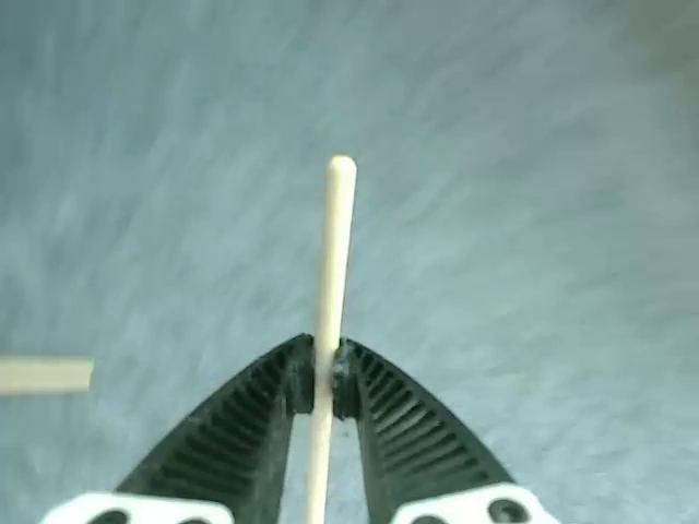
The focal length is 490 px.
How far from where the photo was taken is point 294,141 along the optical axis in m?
0.20

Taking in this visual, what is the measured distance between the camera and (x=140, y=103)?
0.17 metres

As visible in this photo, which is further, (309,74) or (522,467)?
(522,467)

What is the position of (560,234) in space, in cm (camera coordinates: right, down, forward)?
(10.5, -1.5, 26.2)

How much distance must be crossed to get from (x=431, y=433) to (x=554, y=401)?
8.42 inches

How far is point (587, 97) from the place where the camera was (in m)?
0.25

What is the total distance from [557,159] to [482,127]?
5.0 cm

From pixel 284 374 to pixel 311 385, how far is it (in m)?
0.01

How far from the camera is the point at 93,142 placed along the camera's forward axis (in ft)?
0.56

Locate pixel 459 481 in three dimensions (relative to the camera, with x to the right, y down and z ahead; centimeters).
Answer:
(1.6, 3.7, 8.3)

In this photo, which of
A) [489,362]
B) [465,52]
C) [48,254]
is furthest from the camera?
[489,362]

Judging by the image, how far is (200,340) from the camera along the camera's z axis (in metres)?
0.20

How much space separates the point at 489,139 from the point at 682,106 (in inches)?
5.28

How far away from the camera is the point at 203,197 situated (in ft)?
0.61

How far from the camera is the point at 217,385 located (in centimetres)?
20.1

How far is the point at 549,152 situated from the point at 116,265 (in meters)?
0.20

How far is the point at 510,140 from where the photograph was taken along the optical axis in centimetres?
23.8

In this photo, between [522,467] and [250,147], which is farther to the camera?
[522,467]

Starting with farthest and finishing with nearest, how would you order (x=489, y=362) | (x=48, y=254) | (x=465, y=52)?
1. (x=489, y=362)
2. (x=465, y=52)
3. (x=48, y=254)

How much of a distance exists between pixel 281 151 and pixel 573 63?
15.4cm

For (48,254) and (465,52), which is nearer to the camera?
(48,254)

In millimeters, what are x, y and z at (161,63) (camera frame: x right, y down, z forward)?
(-70, -70, 173)

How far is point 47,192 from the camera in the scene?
0.549ft
